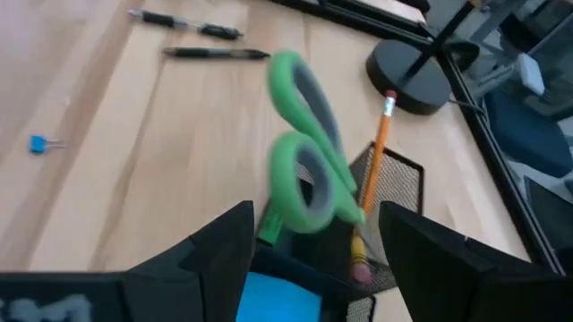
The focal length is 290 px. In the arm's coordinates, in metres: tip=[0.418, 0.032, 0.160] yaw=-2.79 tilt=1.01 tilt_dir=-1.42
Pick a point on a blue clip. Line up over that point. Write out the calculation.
Blue clip: pixel (40, 143)
Where the gripper would land: (238, 297)
Gap right in the image ≈ -0.183 m
Gap up in the image ≈ 0.105 m
Image right, in the arm's axes = (cos(yaw), sin(yaw)) = (cos(-2.79), sin(-2.79)) = (-0.939, -0.344)
Image up, in the arm's axes = (-sin(yaw), cos(yaw)) = (0.344, -0.939)
Move = gap right × image right + gap up × image up = -0.183 × (-0.939, -0.344) + 0.105 × (0.344, -0.939) = (0.208, -0.036) m
Goal = tip + move = (0.418, 0.032) + (0.208, -0.036) = (0.626, -0.004) m
Length of the move = √(0.208² + (-0.036)²) = 0.211 m
Lined up before the move (within 0.02 m)? 0.211 ≥ 0.02, so no
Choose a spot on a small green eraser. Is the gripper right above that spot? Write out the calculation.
Small green eraser: pixel (269, 233)
Where the gripper would land: (238, 297)
Gap right in the image ≈ 0.022 m
Gap up in the image ≈ 0.054 m
Image right, in the arm's axes = (cos(yaw), sin(yaw)) = (cos(-2.79), sin(-2.79)) = (-0.939, -0.344)
Image up, in the arm's axes = (-sin(yaw), cos(yaw)) = (0.344, -0.939)
Move = gap right × image right + gap up × image up = 0.022 × (-0.939, -0.344) + 0.054 × (0.344, -0.939) = (-0.002, -0.058) m
Goal = tip + move = (0.418, 0.032) + (-0.002, -0.058) = (0.416, -0.026) m
Length of the move = √((-0.002)² + (-0.058)²) = 0.058 m
Lined up (within 0.02 m)? 0.058 ≥ 0.02, so no
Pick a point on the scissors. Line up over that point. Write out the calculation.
Scissors: pixel (309, 148)
Where the gripper would land: (238, 297)
Gap right in the image ≈ 0.003 m
Gap up in the image ≈ 0.041 m
Image right, in the arm's axes = (cos(yaw), sin(yaw)) = (cos(-2.79), sin(-2.79)) = (-0.939, -0.344)
Image up, in the arm's axes = (-sin(yaw), cos(yaw)) = (0.344, -0.939)
Move = gap right × image right + gap up × image up = 0.003 × (-0.939, -0.344) + 0.041 × (0.344, -0.939) = (0.011, -0.040) m
Goal = tip + move = (0.418, 0.032) + (0.011, -0.040) = (0.429, -0.008) m
Length of the move = √(0.011² + (-0.040)²) = 0.041 m
Lined up before the move (within 0.02 m)? 0.041 ≥ 0.02, so no
